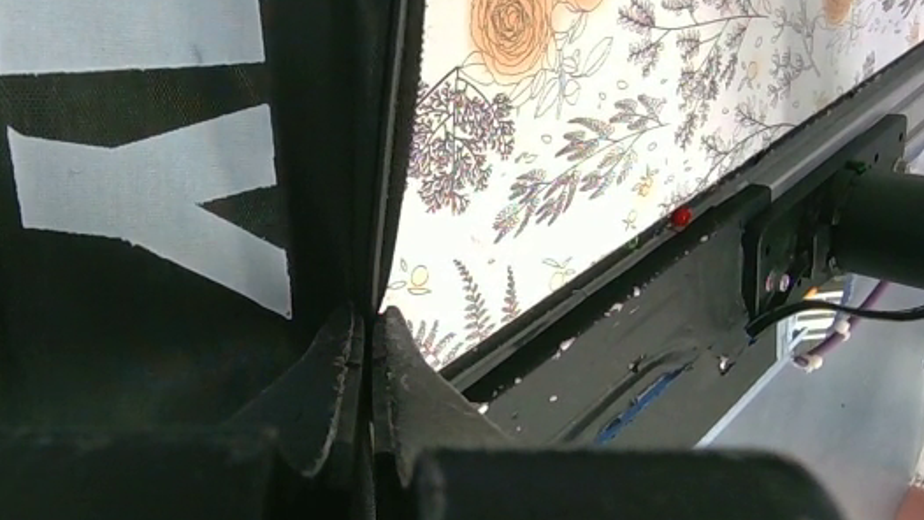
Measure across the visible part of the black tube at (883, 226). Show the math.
Real size ≈ 6.0 cm
Endpoints: (883, 173), (883, 278)
Size in pixels = 278 − 173 = 105 px
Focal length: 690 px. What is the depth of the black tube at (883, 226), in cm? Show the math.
Distance = focal length × real size ÷ size in pixels = 690 × 6.0 ÷ 105 = 39.4 cm
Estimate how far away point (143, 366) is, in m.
0.18
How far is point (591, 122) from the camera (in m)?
0.26
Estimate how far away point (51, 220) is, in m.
0.16
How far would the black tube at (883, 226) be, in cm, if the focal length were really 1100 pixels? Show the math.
Distance = focal length × real size ÷ size in pixels = 1100 × 6.0 ÷ 105 = 62.9 cm
